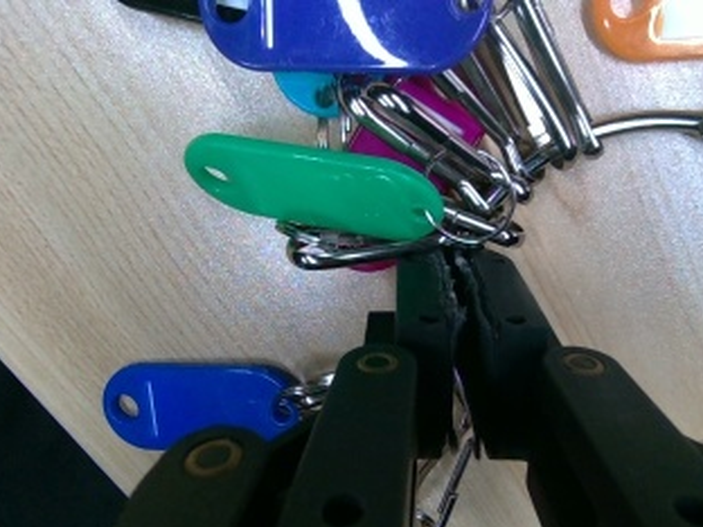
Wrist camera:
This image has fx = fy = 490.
### The gripper is over the blue tag at (165, 399) and must go to the orange tag at (674, 28). Which way across the image should it move, left or right?
right

### Leave the leftmost of the two items and take the other. Which one gets taken, the green tag at (359, 194) or the blue tag at (165, 399)?
the green tag

### If x-coordinates increased from the right edge toward the left edge, would the orange tag at (674, 28) have a higher x-coordinate than the green tag at (359, 194)?
no

